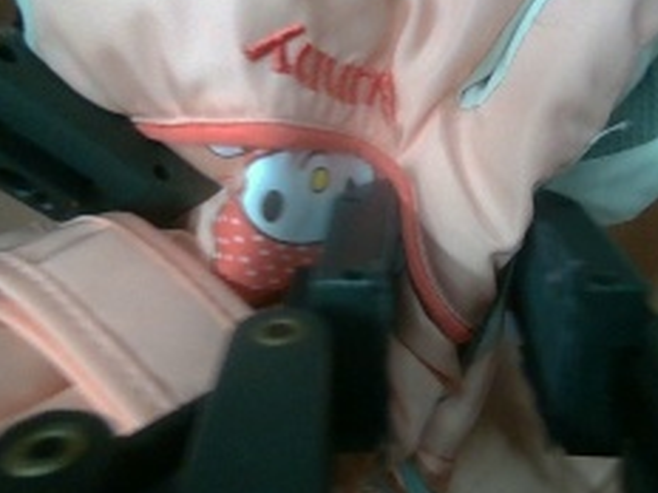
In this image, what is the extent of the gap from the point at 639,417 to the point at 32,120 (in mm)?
89

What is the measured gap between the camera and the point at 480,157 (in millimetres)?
84

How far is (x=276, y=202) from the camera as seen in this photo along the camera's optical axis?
3.35 inches

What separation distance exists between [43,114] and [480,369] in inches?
2.94

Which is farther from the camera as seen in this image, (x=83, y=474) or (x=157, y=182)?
(x=157, y=182)

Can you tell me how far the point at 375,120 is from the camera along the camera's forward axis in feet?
0.286

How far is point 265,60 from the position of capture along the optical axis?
0.262ft

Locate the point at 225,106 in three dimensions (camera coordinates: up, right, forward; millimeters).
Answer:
(18, -13, 82)

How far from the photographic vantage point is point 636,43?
0.258 ft

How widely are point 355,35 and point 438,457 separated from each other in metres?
0.063

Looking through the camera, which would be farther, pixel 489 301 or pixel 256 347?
pixel 489 301

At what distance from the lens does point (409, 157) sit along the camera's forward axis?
0.291 ft

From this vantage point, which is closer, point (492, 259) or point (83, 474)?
point (83, 474)

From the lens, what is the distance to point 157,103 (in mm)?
84

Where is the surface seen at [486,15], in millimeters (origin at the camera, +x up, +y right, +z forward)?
(31, 21, 79)

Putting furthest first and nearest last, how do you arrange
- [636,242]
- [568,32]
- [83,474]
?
[636,242] → [568,32] → [83,474]

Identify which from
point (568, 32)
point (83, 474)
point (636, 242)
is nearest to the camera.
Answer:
point (83, 474)

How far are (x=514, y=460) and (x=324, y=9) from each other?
0.377 ft

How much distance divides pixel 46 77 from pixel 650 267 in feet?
0.443

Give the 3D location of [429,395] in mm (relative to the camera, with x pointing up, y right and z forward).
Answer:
(-22, 15, 90)

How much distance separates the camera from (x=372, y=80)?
0.085m

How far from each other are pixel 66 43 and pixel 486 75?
61mm

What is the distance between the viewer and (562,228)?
0.080 meters
